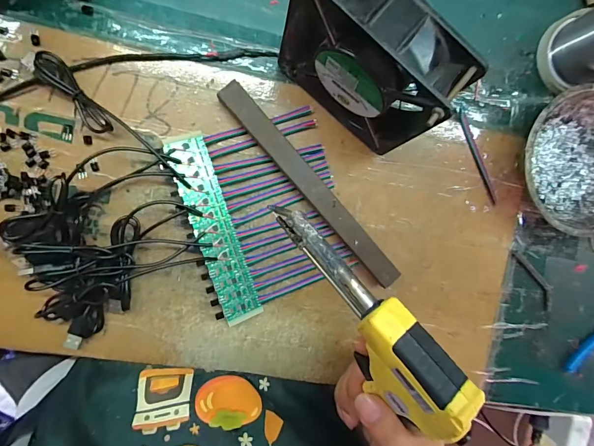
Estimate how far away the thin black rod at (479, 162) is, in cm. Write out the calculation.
Opposite edges: (458, 109), (495, 204)
Real size: about 9.6 cm
Apparent size = sqrt((495 - 458)^2 + (204 - 109)^2) = 102 px
Focal length: about 370 px
Distance = focal length * real size / apparent size = 370 * 9.6 / 102 = 34.8 cm
